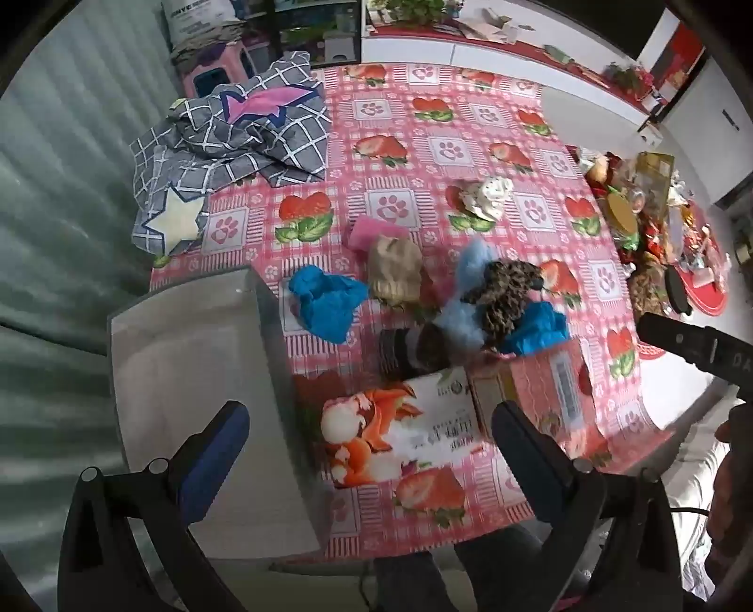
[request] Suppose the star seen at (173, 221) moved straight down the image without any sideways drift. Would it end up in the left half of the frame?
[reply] Yes.
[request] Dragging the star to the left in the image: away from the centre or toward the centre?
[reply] Away from the centre.
